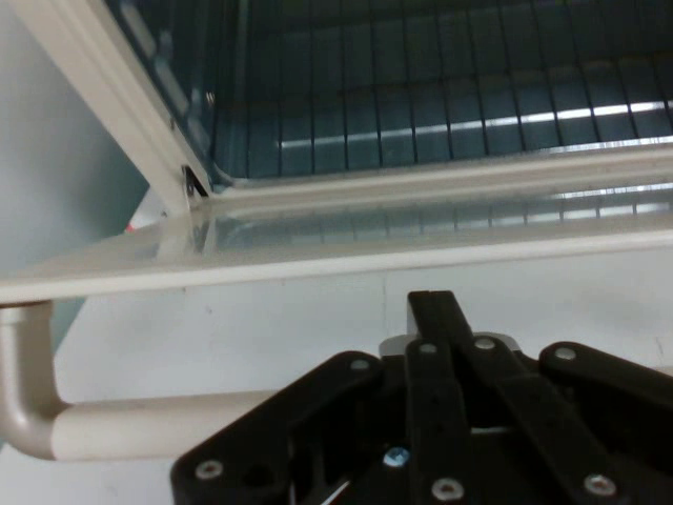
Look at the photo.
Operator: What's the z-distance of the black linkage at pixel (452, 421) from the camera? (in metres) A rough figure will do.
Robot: approx. 0.11 metres
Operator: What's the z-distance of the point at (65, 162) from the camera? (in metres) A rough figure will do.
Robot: approx. 0.56 metres
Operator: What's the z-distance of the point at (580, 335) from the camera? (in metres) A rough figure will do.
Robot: approx. 0.38 metres
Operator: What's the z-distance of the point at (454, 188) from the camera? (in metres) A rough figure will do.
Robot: approx. 0.41 metres
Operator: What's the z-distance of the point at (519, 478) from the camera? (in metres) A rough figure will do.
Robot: approx. 0.11 metres
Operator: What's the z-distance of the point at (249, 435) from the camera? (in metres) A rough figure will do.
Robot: approx. 0.12 metres
